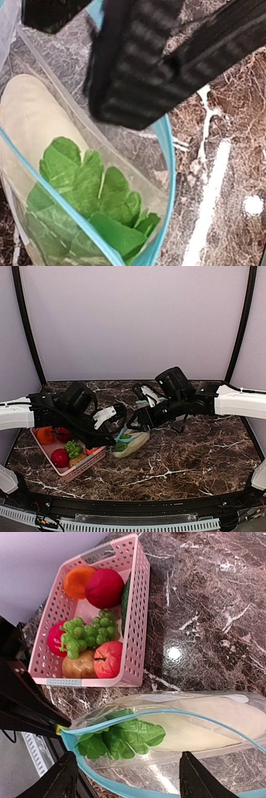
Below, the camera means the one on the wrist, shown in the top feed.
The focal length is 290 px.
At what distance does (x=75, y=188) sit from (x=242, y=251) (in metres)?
0.201

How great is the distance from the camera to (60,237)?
4.29 inches

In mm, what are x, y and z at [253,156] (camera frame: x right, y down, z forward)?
(126, 24, 286)

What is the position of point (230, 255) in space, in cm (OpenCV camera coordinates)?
(9.3, 11.5, 24.9)

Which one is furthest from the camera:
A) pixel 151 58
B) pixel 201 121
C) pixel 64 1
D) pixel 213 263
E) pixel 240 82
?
pixel 240 82

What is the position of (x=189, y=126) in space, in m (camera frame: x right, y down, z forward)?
(0.056, -0.006, 0.286)

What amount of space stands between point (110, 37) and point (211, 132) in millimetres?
254

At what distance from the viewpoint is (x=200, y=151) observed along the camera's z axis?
0.279m

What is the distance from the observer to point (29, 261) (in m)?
0.225

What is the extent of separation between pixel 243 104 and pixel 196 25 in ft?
0.366

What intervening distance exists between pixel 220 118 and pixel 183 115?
40mm

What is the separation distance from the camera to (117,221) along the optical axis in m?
0.124

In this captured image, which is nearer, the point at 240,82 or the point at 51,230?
the point at 51,230

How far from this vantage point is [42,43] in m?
0.296

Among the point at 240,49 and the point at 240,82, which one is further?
the point at 240,82

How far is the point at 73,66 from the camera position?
0.956ft

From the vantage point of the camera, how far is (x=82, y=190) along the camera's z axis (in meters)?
0.129

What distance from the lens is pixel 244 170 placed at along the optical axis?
0.917 ft

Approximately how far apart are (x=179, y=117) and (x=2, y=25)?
22.4 cm

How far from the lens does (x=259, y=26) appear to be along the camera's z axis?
2.17 inches

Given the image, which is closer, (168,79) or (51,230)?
(168,79)

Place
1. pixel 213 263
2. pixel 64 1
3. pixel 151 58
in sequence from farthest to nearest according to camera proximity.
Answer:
pixel 213 263, pixel 64 1, pixel 151 58

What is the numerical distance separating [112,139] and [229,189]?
0.124 metres
